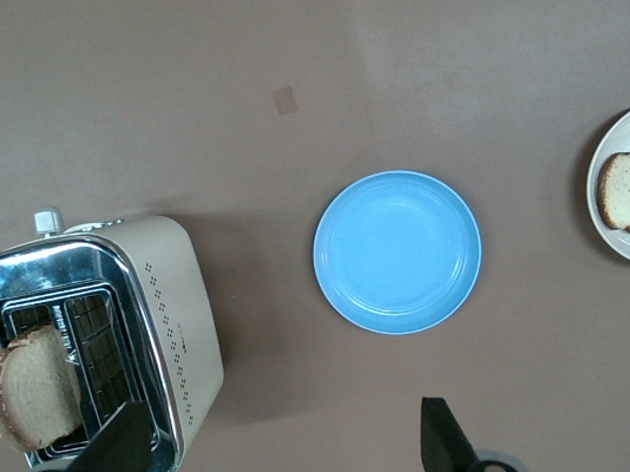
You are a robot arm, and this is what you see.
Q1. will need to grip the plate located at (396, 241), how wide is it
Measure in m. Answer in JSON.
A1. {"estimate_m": 0.197}

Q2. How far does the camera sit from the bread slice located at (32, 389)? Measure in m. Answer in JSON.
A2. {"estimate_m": 0.389}

